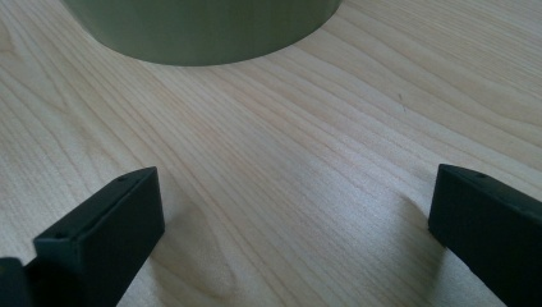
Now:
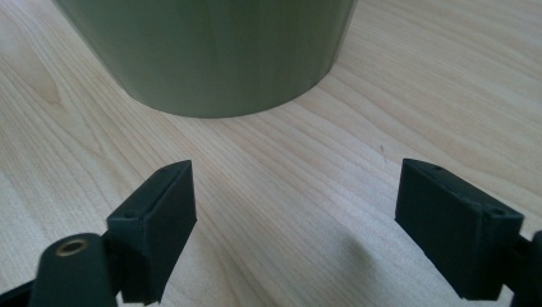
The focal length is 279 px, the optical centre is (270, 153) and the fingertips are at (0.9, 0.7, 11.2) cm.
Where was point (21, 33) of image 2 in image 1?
out of view
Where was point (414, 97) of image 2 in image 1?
[436, 39]
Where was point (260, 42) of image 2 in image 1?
out of view
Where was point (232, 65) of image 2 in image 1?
out of view
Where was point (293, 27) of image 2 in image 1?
out of view
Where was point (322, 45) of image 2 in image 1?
out of view
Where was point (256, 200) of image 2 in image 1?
[252, 158]
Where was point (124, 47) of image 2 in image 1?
out of view
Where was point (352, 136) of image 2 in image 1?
[364, 83]
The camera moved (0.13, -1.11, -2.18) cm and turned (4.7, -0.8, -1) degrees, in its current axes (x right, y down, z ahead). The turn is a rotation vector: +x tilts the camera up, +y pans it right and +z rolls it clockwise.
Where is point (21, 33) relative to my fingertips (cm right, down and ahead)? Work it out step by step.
Same point in image 1: out of view, so can't triangulate
Depth ~ 19.9 cm
Right of the camera = (x - centre x) * depth / focal length = (21 - 270) * 19.9 / 279 = -17.8 cm
Down from the camera = (y - centre y) * depth / focal length = (33 - 153) * 19.9 / 279 = -8.6 cm
Offset = (right, down, depth) - fingertips = (-17.8, -8.6, 19.9) - (0.9, 0.7, 11.2) = (-18.7, -9.3, 8.7) cm
Between the fingers? no
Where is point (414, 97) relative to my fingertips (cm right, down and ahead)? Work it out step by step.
Same point in image 1: (436, 39)
Lens distortion: small
With the camera's turn undone = (436, 39) rotated by (-4.7, 0.8, 1) degrees = (438, 67)
Parallax in y = 67 - 97 = -30 px
Pixels from centre = 67 - 153 = -86 px
Depth = (focal length * move down - pixels from centre * move ahead) / parallax = (279 * (-1.11) - (-86) * (-2.18)) / (-30) = (-309.69 - 187.48) / (-30) = -497.17 / (-30) = 16.6 cm
Right of the camera = (x - centre x) * depth / focal length = (414 - 270) * 16.6 / 279 = 8.6 cm
Down from the camera = (y - centre y) * depth / focal length = (97 - 153) * 16.6 / 279 = -3.3 cm
Offset = (right, down, depth) - fingertips = (8.6, -3.3, 16.6) - (0.9, 0.7, 11.2) = (7.7, -4.0, 5.4) cm
Between the fingers? no
